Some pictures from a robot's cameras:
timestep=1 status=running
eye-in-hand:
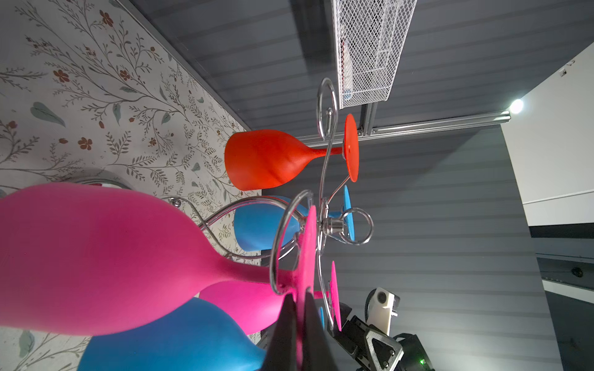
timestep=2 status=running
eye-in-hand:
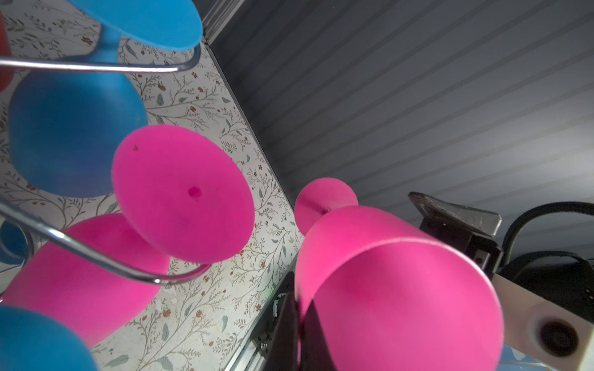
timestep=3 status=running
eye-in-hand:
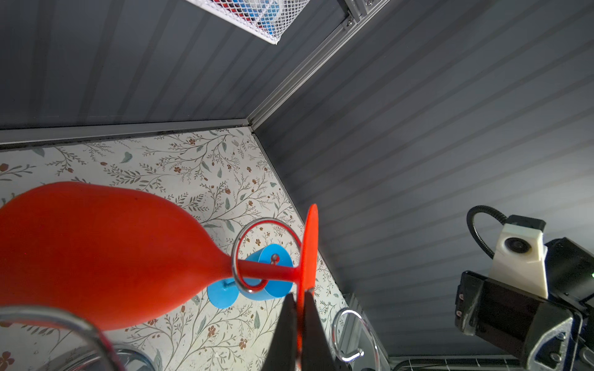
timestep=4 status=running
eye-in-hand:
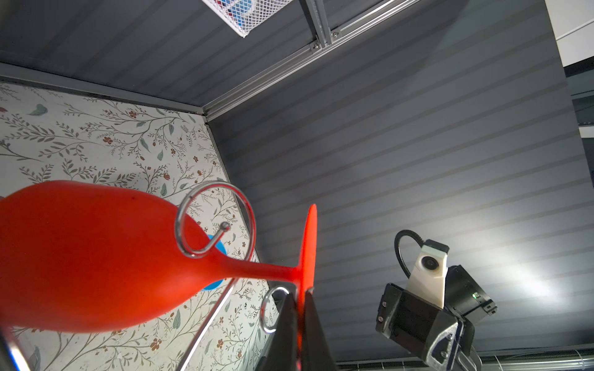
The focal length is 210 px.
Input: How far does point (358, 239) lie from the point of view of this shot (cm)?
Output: 69.5 centimetres
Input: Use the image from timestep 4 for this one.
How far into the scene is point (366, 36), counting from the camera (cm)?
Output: 59.5 centimetres
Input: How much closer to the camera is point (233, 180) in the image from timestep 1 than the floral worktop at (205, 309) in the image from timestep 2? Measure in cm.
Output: 11.2 centimetres
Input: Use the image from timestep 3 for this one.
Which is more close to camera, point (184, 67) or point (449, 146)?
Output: point (184, 67)
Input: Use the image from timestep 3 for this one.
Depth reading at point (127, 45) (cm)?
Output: 30.2 centimetres
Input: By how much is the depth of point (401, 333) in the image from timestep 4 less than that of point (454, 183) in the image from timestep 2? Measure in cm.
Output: 25.3 centimetres
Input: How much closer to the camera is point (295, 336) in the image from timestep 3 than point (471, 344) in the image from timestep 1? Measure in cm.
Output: 59.4 centimetres
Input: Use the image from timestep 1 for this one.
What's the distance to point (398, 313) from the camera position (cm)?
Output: 72.8 centimetres
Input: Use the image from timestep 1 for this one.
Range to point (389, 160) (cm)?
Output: 84.4 centimetres
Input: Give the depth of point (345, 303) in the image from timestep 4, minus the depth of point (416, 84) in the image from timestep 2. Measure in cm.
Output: 23.3 centimetres
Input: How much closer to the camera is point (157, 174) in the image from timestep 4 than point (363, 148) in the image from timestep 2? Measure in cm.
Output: 13.6 centimetres
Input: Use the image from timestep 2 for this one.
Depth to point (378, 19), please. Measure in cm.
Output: 50.4 centimetres
